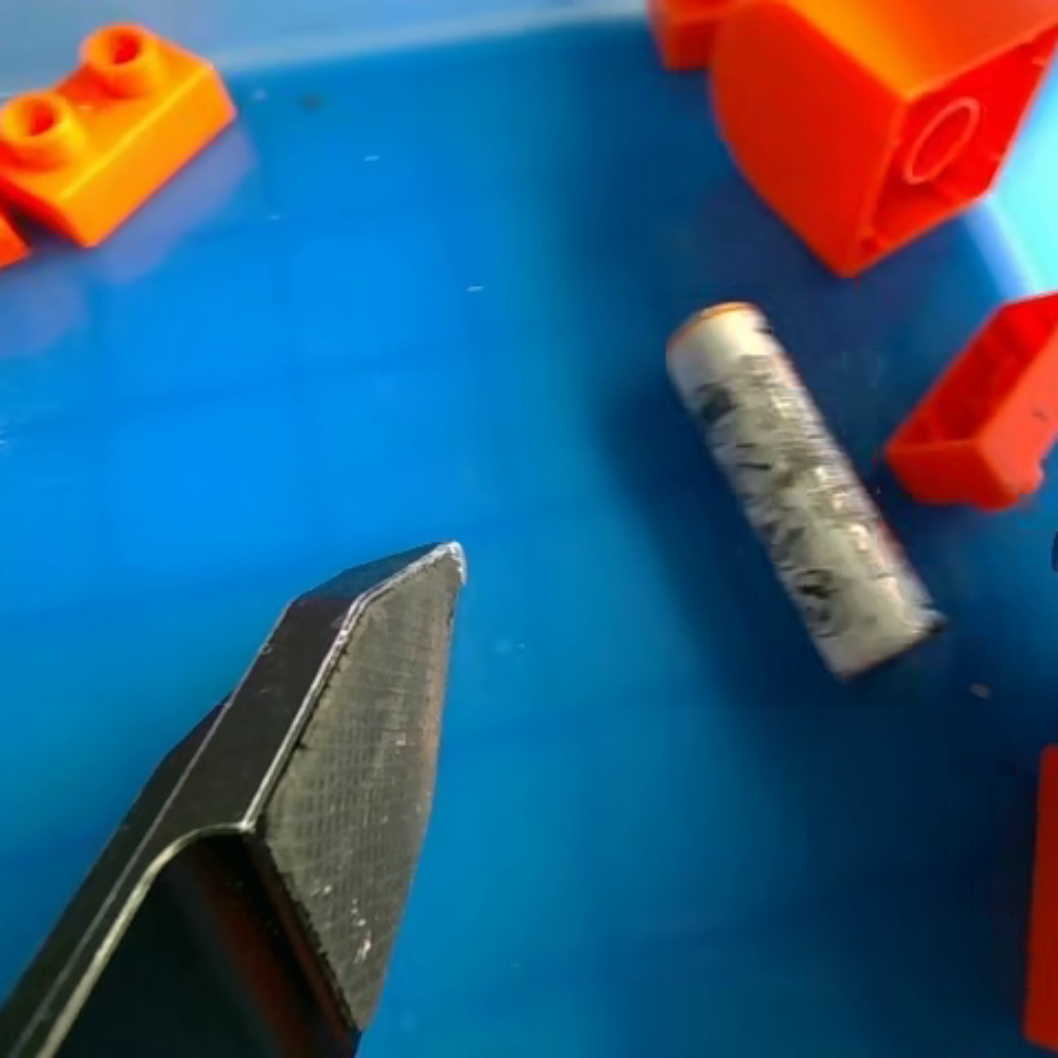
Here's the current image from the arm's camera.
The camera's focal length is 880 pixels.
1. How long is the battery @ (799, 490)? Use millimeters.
Roughly 51 mm.
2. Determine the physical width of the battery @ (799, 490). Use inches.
Roughly 0.6 in.
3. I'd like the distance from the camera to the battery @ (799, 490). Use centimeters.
Roughly 10.6 cm.
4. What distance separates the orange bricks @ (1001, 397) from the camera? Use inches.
Roughly 4.2 in.
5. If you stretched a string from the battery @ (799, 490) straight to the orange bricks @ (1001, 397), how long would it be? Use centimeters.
Roughly 2.8 cm.
